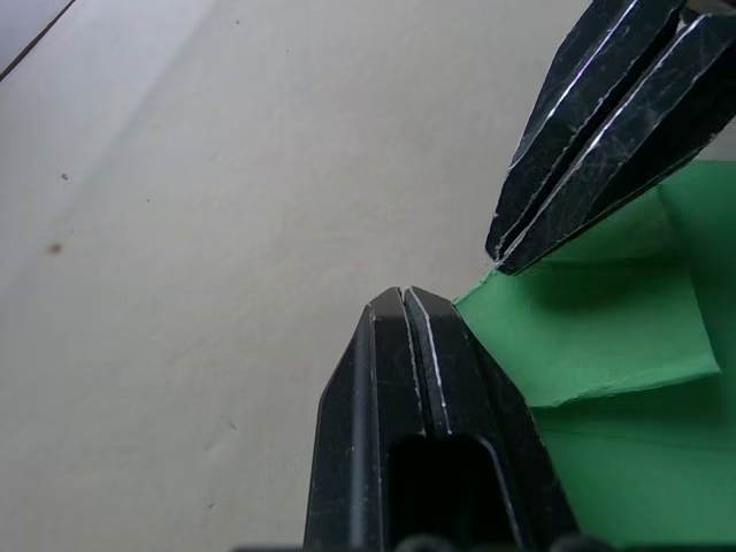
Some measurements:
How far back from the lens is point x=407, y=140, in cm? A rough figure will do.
13 cm
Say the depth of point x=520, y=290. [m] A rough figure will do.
0.10 m
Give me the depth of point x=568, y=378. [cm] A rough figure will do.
9 cm
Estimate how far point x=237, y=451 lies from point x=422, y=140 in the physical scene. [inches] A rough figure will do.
4 in
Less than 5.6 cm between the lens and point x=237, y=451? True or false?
false
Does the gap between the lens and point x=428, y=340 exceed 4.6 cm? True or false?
true
